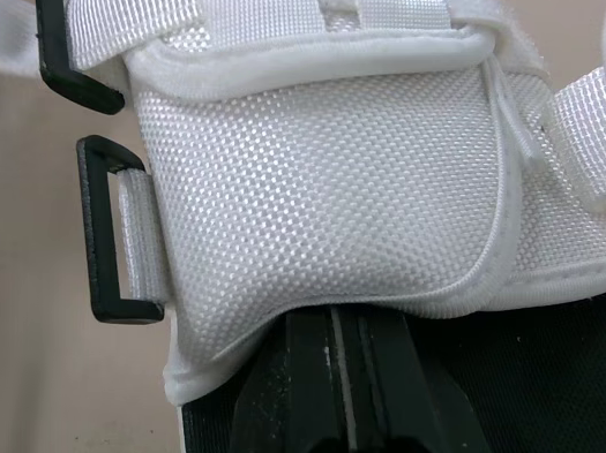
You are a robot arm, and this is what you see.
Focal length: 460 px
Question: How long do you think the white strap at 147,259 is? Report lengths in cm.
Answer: 2

